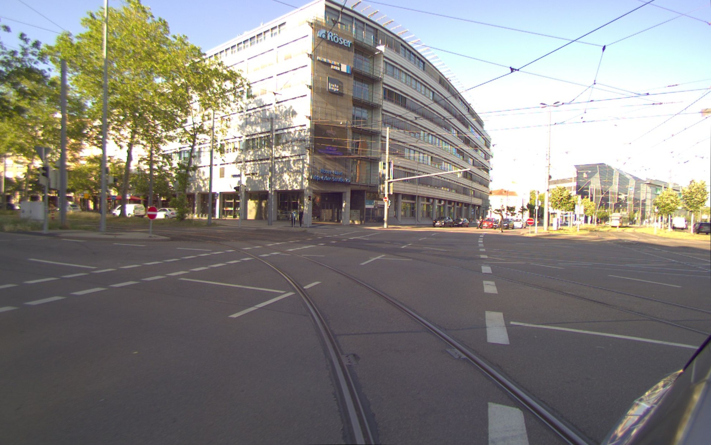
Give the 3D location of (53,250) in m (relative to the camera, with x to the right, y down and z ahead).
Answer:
(-9.69, 1.01, 11.97)

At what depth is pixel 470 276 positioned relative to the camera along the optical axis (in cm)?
892

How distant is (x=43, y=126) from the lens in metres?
42.7

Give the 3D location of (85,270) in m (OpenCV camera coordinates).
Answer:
(-6.18, 1.17, 8.56)

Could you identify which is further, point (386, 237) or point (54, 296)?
point (386, 237)

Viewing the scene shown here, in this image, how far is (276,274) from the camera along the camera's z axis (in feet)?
27.8

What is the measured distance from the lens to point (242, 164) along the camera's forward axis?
48.8 metres

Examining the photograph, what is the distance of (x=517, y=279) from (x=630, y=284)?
2.31m

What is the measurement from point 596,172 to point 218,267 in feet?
124

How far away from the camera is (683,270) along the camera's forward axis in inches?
433

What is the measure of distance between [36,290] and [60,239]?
1051cm

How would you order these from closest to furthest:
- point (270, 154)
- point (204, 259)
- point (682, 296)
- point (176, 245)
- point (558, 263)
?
point (682, 296) < point (204, 259) < point (558, 263) < point (176, 245) < point (270, 154)

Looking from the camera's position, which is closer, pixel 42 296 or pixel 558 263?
pixel 42 296

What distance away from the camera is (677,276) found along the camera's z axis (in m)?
9.67

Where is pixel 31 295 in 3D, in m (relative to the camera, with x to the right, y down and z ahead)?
(-5.35, 1.24, 6.16)

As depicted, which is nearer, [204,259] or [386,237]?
[204,259]

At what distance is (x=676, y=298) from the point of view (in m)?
6.97

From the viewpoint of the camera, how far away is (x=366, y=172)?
48.1m

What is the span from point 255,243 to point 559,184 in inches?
1872

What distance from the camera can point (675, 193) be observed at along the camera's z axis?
170 ft

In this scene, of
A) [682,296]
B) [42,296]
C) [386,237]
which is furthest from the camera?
[386,237]

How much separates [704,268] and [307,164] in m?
34.5

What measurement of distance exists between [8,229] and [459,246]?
2255cm
